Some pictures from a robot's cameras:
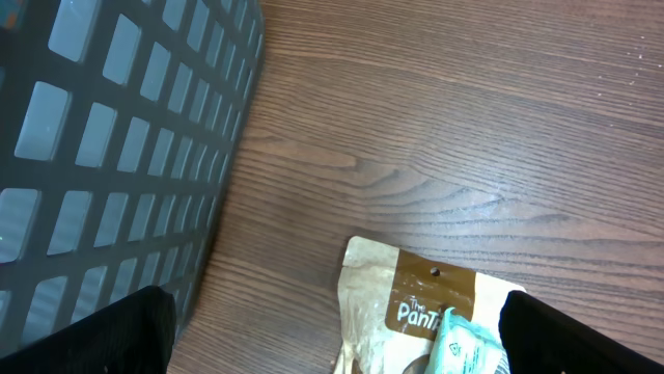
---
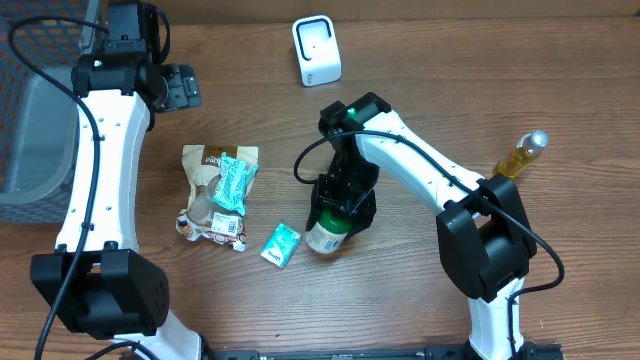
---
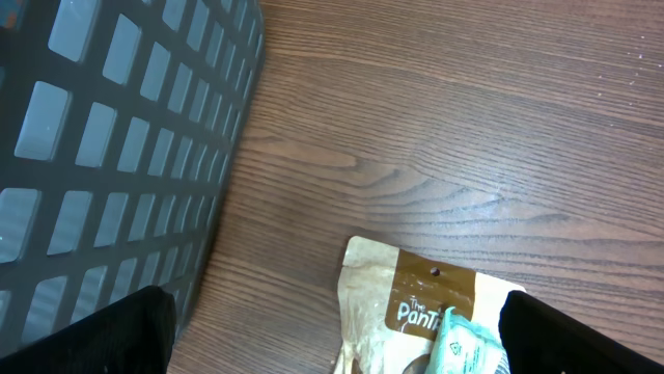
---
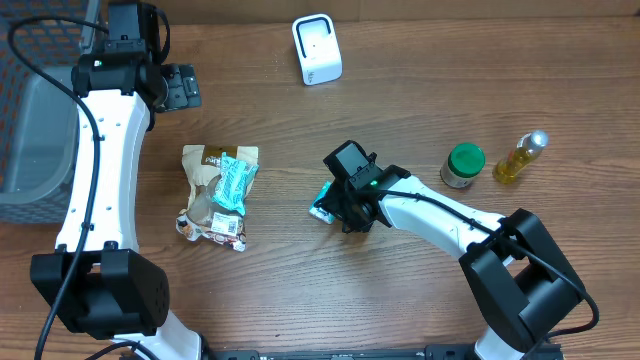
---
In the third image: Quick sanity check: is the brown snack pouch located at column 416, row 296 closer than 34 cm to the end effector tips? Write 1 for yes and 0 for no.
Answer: 1
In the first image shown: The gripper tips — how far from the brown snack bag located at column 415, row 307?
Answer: about 19.1 cm
